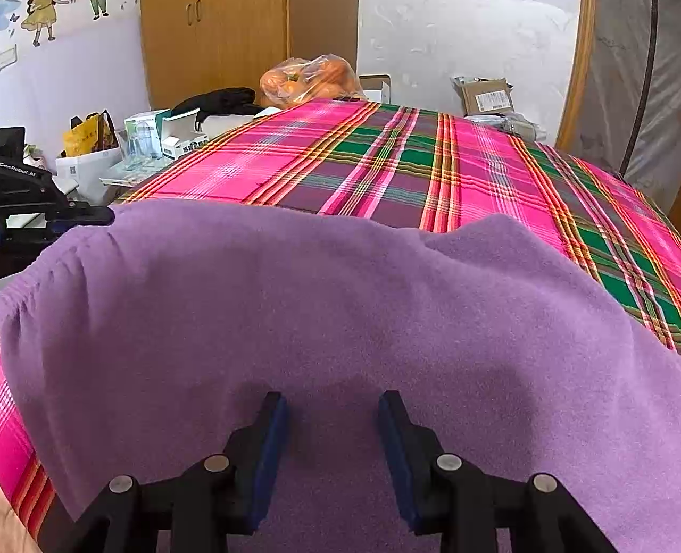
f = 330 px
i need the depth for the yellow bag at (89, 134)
84.3 cm.
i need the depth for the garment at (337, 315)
14.6 cm.
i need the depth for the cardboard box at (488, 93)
104.2 cm.
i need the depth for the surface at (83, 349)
12.5 cm.
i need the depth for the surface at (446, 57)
113.4 cm.
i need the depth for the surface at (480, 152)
39.5 cm.
